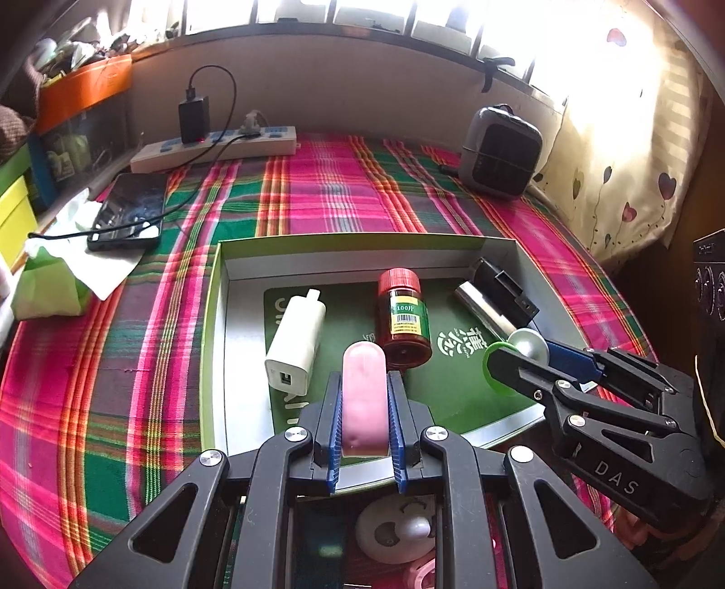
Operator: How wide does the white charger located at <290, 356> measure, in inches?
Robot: 0.8 in wide.
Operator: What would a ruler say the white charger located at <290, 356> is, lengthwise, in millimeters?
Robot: It comes to about 49 mm.
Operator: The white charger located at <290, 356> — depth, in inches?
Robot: Its depth is about 4.6 in.
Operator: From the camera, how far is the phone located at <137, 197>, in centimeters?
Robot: Approximately 20.5 cm.
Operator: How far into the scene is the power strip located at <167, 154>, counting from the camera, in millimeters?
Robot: Close to 268 mm.
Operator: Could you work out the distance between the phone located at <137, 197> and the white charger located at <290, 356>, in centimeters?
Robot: My estimate is 26.2 cm.
